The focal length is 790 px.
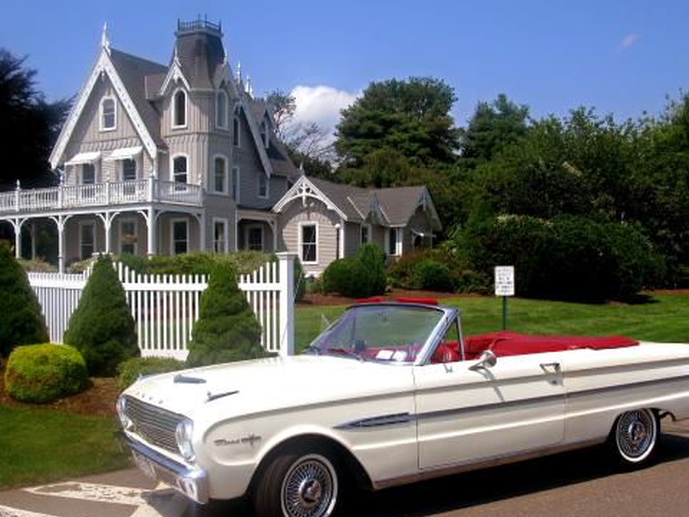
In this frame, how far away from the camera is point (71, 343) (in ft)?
33.5

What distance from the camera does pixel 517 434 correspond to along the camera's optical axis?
5804 millimetres

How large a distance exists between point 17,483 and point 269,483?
8.83 feet

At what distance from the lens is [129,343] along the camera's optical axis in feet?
34.1

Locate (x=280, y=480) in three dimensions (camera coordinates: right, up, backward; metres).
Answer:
(-0.39, -1.36, -4.82)

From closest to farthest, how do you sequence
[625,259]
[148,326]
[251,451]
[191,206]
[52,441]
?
[251,451]
[52,441]
[148,326]
[625,259]
[191,206]

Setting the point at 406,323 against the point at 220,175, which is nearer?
the point at 406,323

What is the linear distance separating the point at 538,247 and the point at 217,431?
21.0 metres

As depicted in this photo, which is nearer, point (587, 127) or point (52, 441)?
point (52, 441)

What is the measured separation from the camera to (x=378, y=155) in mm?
54936

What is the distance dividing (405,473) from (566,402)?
5.24 feet

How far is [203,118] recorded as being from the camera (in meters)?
31.2

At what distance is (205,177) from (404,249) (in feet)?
32.5

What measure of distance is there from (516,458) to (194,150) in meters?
27.2

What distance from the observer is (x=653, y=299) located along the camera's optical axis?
88.3ft

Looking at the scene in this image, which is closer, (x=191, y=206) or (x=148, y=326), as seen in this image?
(x=148, y=326)

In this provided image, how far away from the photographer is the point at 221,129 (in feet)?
105

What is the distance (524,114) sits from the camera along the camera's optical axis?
69191mm

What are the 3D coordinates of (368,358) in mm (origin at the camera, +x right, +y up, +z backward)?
(177, -745, -5861)

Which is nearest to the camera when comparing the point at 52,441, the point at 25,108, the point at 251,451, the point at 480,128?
the point at 251,451

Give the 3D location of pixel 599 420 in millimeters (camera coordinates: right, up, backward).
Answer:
(2058, -1304, -6322)

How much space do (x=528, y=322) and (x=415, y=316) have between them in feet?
42.9

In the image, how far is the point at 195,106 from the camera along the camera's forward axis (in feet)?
103
